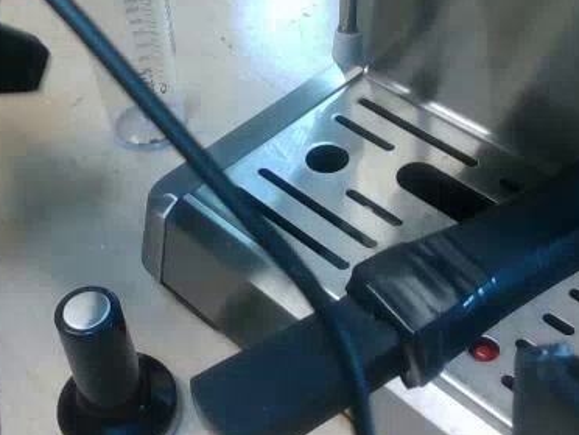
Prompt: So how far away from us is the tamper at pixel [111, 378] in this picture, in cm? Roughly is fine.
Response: 36 centimeters

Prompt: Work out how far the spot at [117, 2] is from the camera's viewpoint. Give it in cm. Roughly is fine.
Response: 45 centimeters

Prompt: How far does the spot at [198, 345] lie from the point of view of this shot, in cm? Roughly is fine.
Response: 42 centimeters

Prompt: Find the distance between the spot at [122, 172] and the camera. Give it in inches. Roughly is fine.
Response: 20 inches

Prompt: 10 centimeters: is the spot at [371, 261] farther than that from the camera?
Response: Yes

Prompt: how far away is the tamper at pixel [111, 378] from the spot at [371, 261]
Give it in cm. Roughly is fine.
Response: 16 centimeters

